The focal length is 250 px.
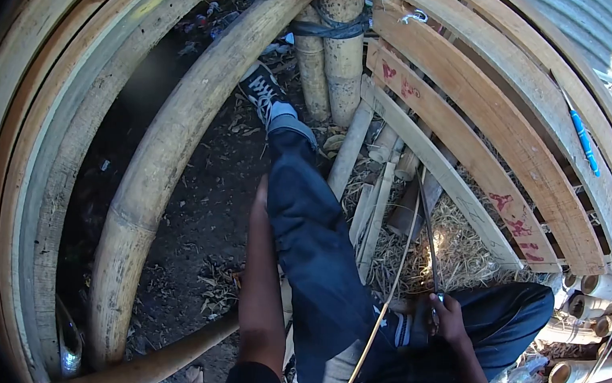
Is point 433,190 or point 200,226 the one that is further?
point 200,226

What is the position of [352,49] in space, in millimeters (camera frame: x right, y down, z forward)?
(85, -283, 425)

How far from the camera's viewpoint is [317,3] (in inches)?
13.76

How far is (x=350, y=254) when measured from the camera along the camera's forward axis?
386 mm

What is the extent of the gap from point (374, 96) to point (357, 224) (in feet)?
1.050

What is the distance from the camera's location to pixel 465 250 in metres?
0.483

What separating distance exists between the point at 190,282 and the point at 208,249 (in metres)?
0.118

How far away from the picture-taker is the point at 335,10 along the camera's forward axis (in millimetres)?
337

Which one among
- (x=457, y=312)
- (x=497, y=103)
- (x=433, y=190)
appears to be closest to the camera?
(x=497, y=103)

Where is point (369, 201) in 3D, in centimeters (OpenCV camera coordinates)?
(16.1, 2.5, 61.0)

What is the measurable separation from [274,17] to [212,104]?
0.157 m

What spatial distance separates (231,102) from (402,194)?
653 millimetres

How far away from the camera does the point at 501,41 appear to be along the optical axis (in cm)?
21.4

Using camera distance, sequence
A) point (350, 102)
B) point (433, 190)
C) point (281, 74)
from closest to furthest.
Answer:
point (433, 190), point (350, 102), point (281, 74)

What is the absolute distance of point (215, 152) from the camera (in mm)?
744

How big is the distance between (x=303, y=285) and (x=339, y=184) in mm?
265

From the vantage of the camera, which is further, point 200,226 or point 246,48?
point 200,226

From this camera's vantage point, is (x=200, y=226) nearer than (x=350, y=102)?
No

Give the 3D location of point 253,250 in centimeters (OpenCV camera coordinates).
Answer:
(-9.8, 10.7, 43.4)

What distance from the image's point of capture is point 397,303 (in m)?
0.525

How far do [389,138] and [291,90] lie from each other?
396 millimetres

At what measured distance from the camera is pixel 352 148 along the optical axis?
570 mm

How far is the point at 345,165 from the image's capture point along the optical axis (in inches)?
22.22
